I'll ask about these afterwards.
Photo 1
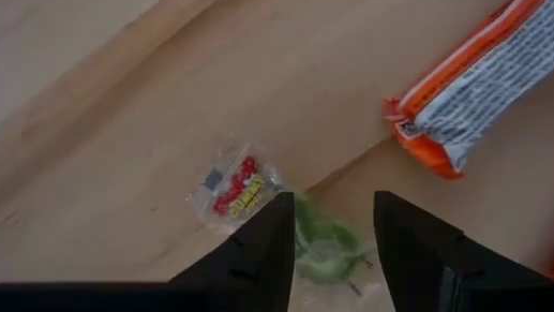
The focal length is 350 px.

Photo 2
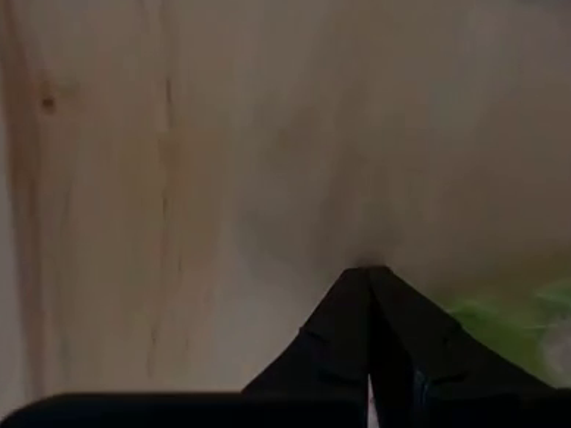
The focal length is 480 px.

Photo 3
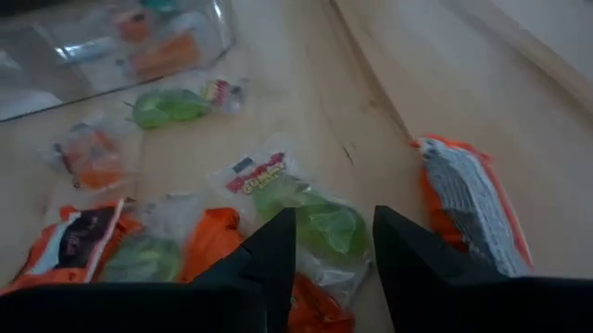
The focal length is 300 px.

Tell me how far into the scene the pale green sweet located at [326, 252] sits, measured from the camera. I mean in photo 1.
approx. 135 millimetres
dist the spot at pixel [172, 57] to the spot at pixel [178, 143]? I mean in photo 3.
approx. 80 millimetres
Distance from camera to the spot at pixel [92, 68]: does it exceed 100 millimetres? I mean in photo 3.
yes
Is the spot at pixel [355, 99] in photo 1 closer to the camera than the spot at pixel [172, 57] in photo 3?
yes
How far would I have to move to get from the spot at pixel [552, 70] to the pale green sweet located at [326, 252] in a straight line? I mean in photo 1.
approx. 96 millimetres
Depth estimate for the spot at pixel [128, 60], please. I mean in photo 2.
approx. 89 millimetres
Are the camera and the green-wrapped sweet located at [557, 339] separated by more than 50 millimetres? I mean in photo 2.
yes
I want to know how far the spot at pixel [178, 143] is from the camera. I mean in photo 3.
approx. 164 millimetres
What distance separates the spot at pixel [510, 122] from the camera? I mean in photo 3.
approx. 139 millimetres
